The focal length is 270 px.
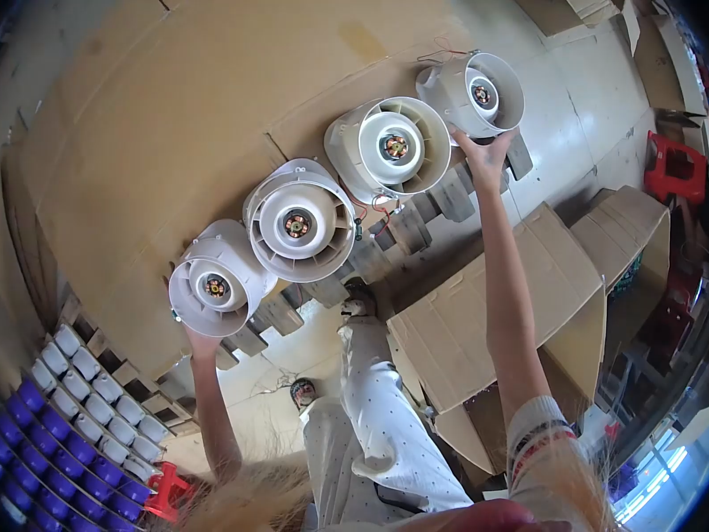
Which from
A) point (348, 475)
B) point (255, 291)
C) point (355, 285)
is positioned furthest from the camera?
point (355, 285)

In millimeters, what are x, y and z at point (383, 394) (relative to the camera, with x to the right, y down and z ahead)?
(48, 205, 401)

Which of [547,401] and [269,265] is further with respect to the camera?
[269,265]

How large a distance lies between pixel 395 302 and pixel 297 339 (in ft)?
1.13

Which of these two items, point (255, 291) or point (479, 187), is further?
point (479, 187)

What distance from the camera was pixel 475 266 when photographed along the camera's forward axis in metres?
0.48

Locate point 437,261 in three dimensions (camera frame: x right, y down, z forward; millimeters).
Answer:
(240, -12, 760)

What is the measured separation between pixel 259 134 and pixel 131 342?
0.49 m

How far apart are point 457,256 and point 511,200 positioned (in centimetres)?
29.2

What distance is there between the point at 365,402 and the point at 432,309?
0.680ft

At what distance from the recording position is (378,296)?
82.1 centimetres

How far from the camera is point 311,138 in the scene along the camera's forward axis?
1.117 feet

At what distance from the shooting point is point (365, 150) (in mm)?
302

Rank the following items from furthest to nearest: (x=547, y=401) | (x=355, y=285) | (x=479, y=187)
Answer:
1. (x=355, y=285)
2. (x=479, y=187)
3. (x=547, y=401)

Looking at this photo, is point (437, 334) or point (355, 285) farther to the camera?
point (355, 285)

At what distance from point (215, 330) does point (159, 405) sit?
2.903 ft

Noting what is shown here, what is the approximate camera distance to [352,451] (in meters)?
0.47

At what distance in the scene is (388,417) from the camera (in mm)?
376

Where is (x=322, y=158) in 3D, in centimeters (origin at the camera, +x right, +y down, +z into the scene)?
(-4.2, -14.5, 34.8)

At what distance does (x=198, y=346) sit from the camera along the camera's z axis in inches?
14.05

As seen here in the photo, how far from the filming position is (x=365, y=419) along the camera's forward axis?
38.2 cm

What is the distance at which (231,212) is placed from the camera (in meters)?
0.35

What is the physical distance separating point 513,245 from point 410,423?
31.0 centimetres
